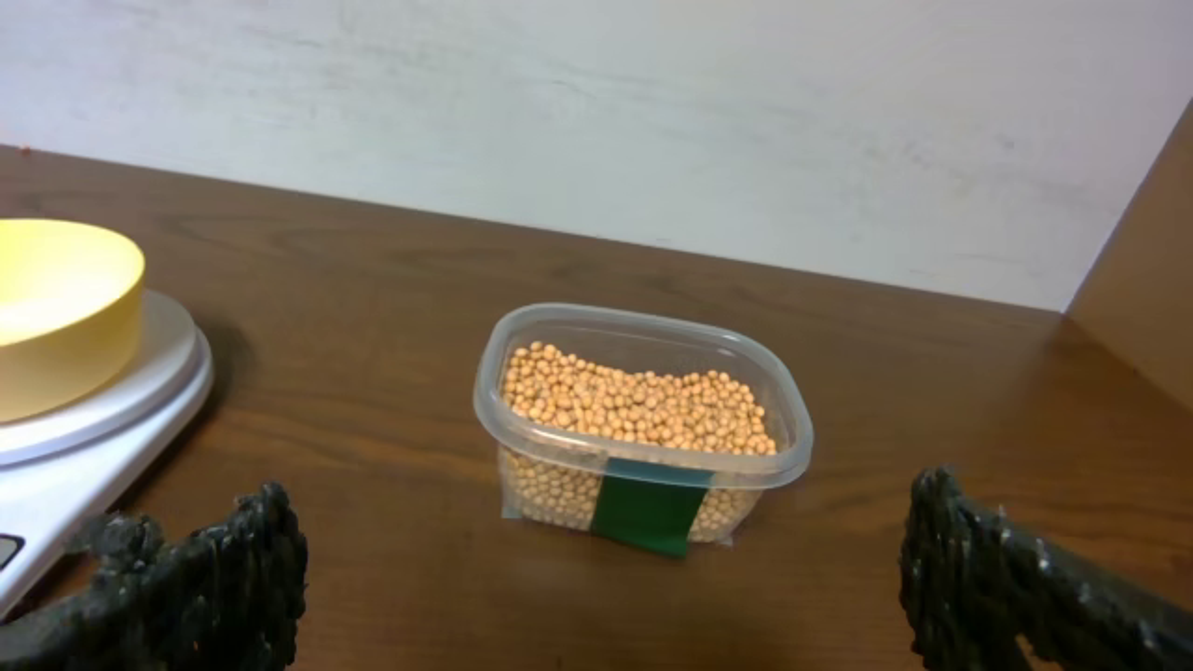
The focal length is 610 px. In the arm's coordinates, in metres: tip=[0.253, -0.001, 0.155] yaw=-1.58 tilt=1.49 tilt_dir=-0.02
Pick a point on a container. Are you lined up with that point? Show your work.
Container: at (552, 459)
Going straight down, the gripper lands: below the image
Error right in the image ≈ -0.004 m
Error up in the image ≈ 0.128 m
Image right, in the arm's axes = (cos(yaw), sin(yaw)) = (cos(-1.58), sin(-1.58)) = (-0.009, -1.000)
Image up, in the arm's axes = (-sin(yaw), cos(yaw)) = (1.000, -0.009)
Move = error right * image right + error up * image up = -0.004 * (-0.009, -1.000) + 0.128 * (1.000, -0.009) = (0.128, 0.003) m
Goal = tip + move = (0.253, -0.001) + (0.128, 0.003) = (0.381, 0.002) m
Length of the move = sqrt(0.128^2 + 0.003^2) = 0.128 m
Lined up (within 0.02 m)? 0.128 >= 0.02, so no
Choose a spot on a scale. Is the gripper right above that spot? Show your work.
Scale: at (77, 450)
Going straight down, the gripper lands: below the image
Error right in the image ≈ -0.212 m
Error up in the image ≈ 0.137 m
Image right, in the arm's axes = (cos(yaw), sin(yaw)) = (cos(-1.58), sin(-1.58)) = (-0.009, -1.000)
Image up, in the arm's axes = (-sin(yaw), cos(yaw)) = (1.000, -0.009)
Move = error right * image right + error up * image up = -0.212 * (-0.009, -1.000) + 0.137 * (1.000, -0.009) = (0.139, 0.211) m
Goal = tip + move = (0.253, -0.001) + (0.139, 0.211) = (0.392, 0.210) m
Length of the move = sqrt(0.139^2 + 0.211^2) = 0.253 m
Lined up (within 0.02 m)? 0.253 >= 0.02, so no
